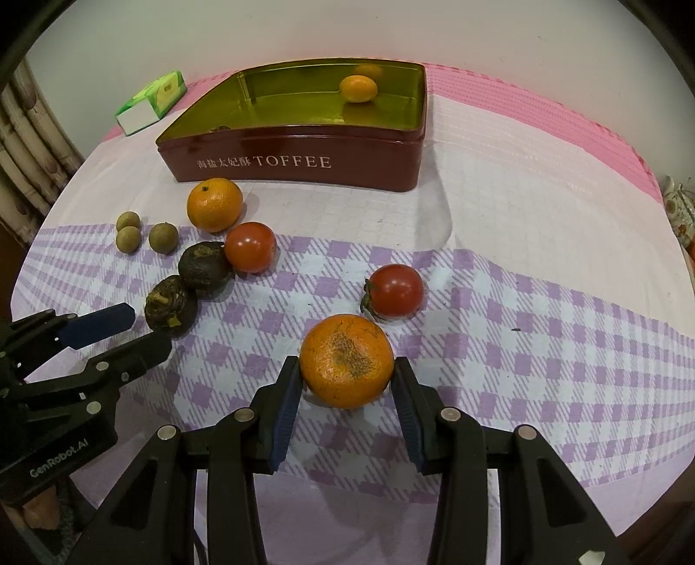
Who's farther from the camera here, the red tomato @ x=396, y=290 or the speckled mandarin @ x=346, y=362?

red tomato

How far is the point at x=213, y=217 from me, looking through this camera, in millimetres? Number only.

157

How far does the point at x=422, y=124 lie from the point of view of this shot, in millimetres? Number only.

138

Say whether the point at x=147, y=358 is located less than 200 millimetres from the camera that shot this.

Yep.

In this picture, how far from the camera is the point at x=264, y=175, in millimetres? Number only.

191

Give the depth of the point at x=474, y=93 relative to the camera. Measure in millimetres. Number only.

261

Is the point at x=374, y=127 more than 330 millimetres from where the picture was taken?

Nope.

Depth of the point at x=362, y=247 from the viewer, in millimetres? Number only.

162

